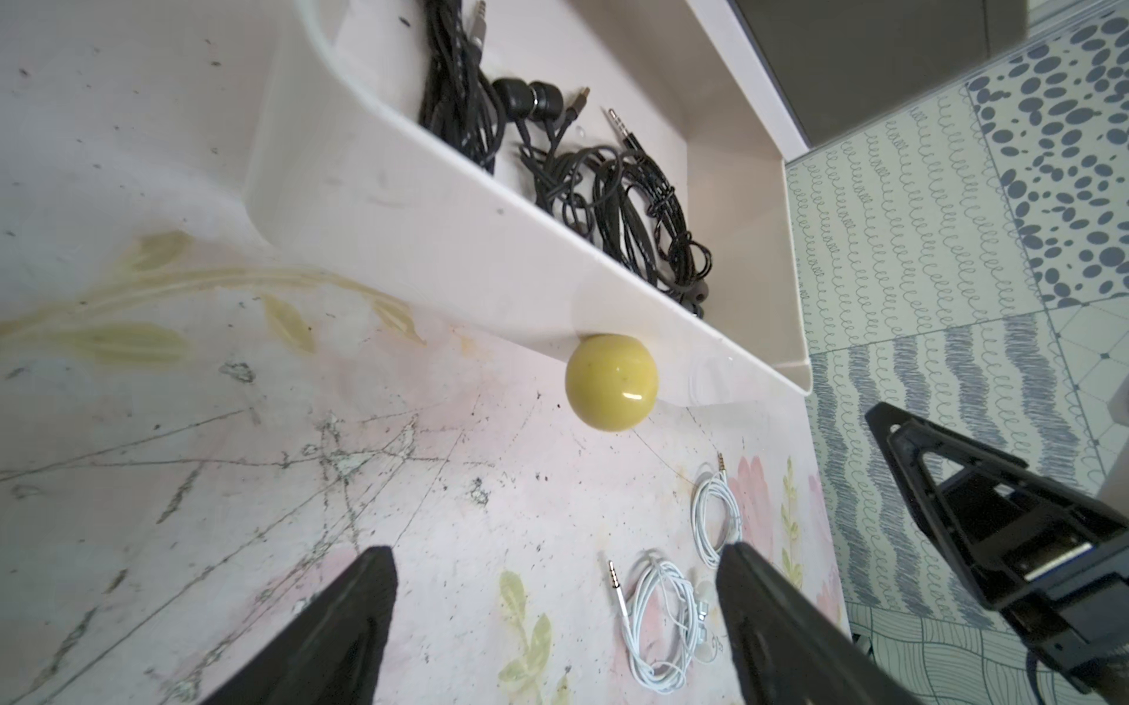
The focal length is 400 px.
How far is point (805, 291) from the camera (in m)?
0.68
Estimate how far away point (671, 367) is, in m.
0.14
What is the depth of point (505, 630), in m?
0.19
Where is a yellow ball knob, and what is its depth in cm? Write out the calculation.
Pixel: (612, 381)
Endpoints: (607, 432), (616, 334)
Size in the image = sqrt((616 - 607)^2 + (432 - 334)^2) = 98 px
True size ≈ 2.8 cm
Distance = focal length * true size / size in the image = 400 * 2.8 / 98 = 11.4 cm
